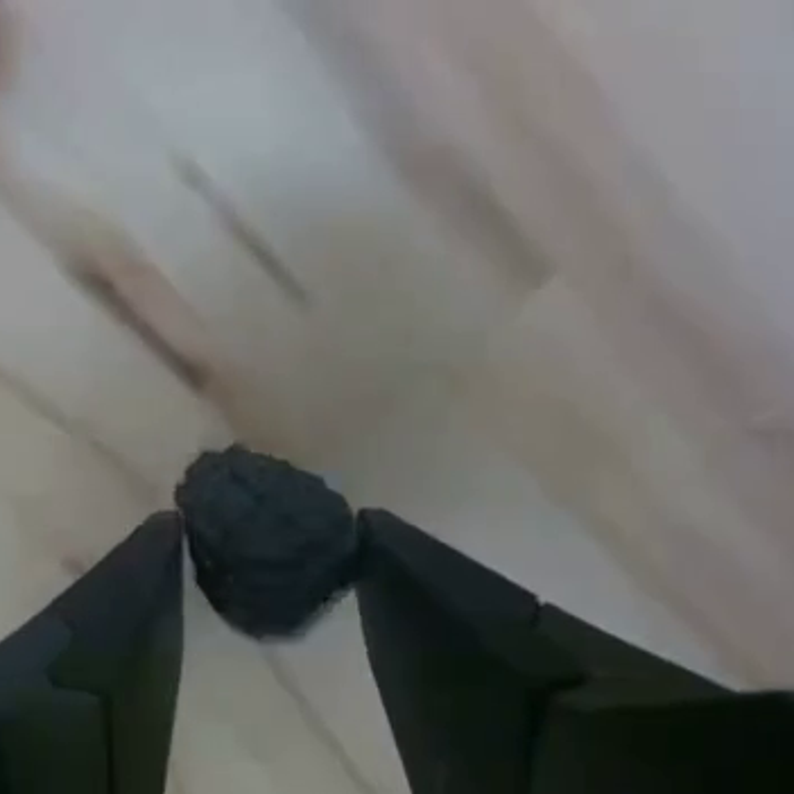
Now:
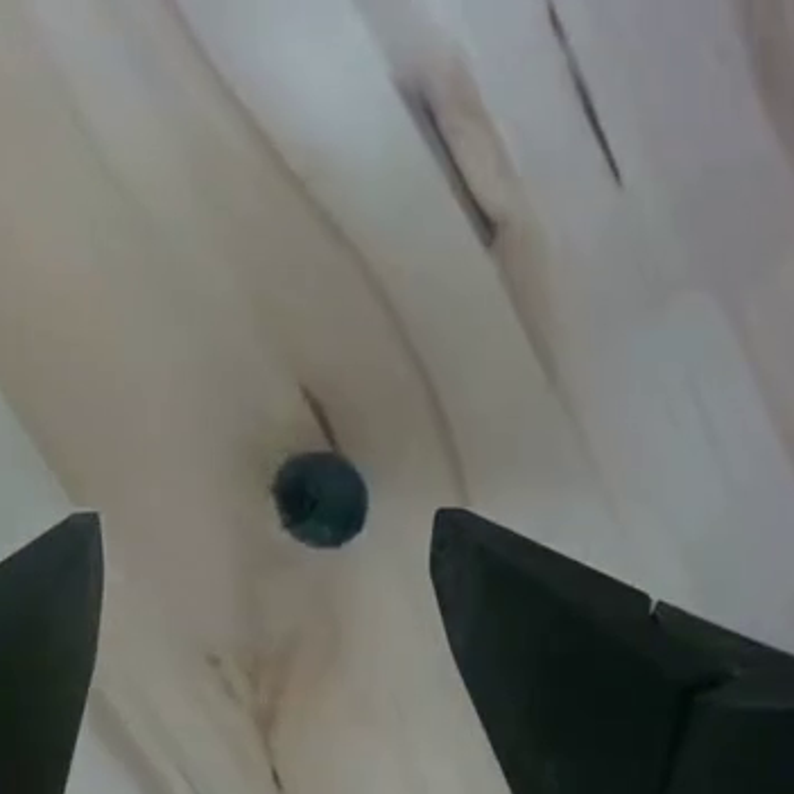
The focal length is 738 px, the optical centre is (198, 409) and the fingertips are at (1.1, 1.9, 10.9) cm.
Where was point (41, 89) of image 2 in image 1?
out of view
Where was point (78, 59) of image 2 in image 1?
out of view
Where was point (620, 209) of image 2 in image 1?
[313, 322]
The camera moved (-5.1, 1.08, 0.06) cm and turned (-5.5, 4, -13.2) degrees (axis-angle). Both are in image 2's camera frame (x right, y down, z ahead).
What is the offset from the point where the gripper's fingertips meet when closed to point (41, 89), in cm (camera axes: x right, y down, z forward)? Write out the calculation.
Same point in image 1: out of view, so can't triangulate
Estimated depth ≈ 11.0 cm
Right of the camera = (x - centre x) · depth / focal length = (41 - 198) · 11.0 / 738 = -2.3 cm
Down from the camera = (y - centre y) · depth / focal length = (89 - 409) · 11.0 / 738 = -4.8 cm
From the fingertips = (right, down, depth) - fingertips = (-2.3, -4.8, 11.0) - (1.1, 1.9, 10.9) = (-3.4, -6.7, 0.1) cm
If I closed now, would that point be between the fingertips? no
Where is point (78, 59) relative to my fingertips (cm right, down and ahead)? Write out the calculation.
Same point in image 1: out of view, so can't triangulate
Estimated depth ≈ 10.9 cm
Right of the camera = (x - centre x) · depth / focal length = (78 - 198) · 10.9 / 738 = -1.8 cm
Down from the camera = (y - centre y) · depth / focal length = (59 - 409) · 10.9 / 738 = -5.2 cm
From the fingertips = (right, down, depth) - fingertips = (-1.8, -5.2, 10.9) - (1.1, 1.9, 10.9) = (-2.9, -7.1, 0.0) cm
If I closed now, would that point be between the fingertips? no
